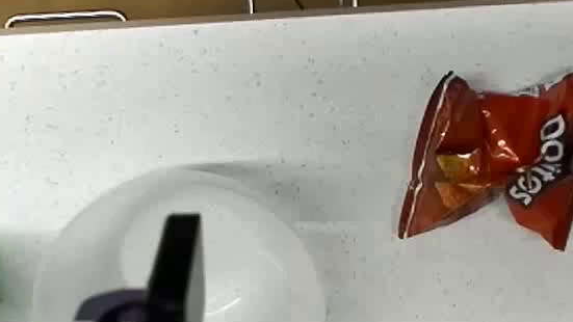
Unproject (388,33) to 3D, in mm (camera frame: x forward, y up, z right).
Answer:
(553, 92, 73)

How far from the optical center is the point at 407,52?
55.9cm

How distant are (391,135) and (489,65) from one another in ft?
0.286

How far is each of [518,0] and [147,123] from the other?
0.937 feet

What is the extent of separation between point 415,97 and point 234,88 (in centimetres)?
13.5

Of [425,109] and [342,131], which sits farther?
[342,131]

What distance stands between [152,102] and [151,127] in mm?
19

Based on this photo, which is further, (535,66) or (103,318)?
(535,66)

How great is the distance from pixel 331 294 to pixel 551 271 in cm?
18.1

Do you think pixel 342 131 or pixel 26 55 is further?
pixel 342 131

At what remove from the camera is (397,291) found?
62.6 cm

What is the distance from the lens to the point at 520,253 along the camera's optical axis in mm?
622

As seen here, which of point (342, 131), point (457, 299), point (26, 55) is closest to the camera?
point (26, 55)

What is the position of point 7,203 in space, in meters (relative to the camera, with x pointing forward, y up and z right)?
(0.573, -0.032, -0.212)

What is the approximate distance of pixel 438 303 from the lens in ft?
2.076

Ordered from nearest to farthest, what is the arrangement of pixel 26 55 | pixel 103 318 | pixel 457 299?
pixel 103 318
pixel 26 55
pixel 457 299

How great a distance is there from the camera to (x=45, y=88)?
21.50 inches

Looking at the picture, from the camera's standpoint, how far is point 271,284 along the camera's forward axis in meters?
0.605

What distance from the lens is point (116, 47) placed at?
0.540 metres

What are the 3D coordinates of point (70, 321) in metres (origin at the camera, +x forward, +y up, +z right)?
(0.548, -0.117, -0.157)

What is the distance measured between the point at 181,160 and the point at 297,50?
120mm

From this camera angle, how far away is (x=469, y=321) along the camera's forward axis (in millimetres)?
640

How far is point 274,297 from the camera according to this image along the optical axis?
0.605 metres
